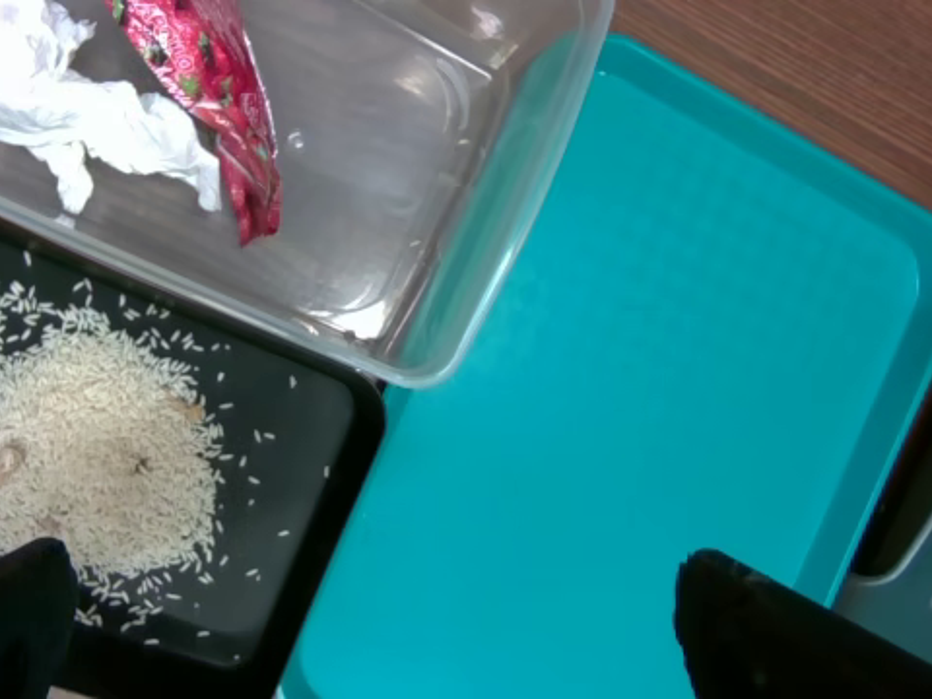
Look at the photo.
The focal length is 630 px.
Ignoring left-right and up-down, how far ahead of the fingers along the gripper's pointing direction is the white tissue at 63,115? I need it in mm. Approx. 219 millimeters.
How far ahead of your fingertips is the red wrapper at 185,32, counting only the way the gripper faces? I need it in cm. Approx. 24.5 centimeters.
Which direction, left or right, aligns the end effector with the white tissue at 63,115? Left.
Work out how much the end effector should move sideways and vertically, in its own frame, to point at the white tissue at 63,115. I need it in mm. Left by 138 millimeters and up by 45 millimeters.
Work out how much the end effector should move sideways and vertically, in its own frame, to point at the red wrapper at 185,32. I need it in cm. Left by 8.8 centimeters and up by 7.7 centimeters.
